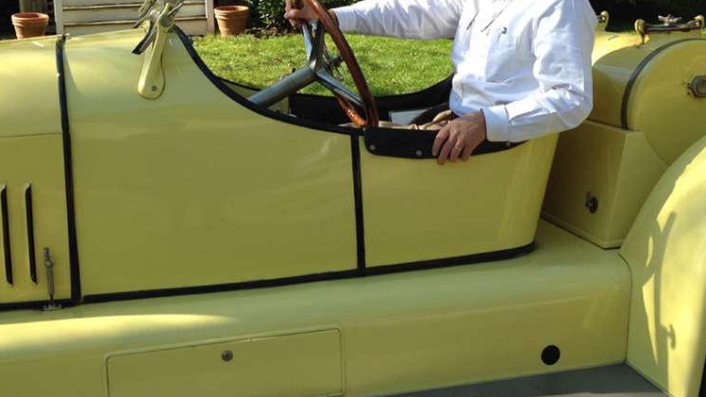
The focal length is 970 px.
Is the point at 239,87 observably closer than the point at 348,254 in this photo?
No

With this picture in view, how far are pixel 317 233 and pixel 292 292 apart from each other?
0.68ft

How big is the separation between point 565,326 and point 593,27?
99cm

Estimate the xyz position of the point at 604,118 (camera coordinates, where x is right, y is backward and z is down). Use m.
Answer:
(0.90, -3.50, -0.29)

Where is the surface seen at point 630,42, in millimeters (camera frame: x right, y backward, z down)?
(1071, -3777, -602)

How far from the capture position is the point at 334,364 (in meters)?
2.96

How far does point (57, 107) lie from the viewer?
9.40 ft

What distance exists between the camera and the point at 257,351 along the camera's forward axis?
289 cm

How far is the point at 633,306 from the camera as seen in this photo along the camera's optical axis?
320 centimetres

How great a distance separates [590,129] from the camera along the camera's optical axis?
3546 millimetres

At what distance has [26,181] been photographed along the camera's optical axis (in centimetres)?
285

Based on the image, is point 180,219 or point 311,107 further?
point 311,107

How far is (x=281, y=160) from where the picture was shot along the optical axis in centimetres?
300

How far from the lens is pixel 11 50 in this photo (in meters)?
3.26

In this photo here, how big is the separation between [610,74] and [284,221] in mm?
1337

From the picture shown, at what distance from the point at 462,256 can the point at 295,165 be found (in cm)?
67

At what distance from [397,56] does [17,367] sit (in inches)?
296

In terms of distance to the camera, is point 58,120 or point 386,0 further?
point 386,0

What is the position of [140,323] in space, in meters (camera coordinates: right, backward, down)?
(-0.63, -2.84, 0.37)

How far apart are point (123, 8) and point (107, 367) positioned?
1066 cm

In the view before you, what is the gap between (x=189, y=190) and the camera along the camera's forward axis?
295 centimetres
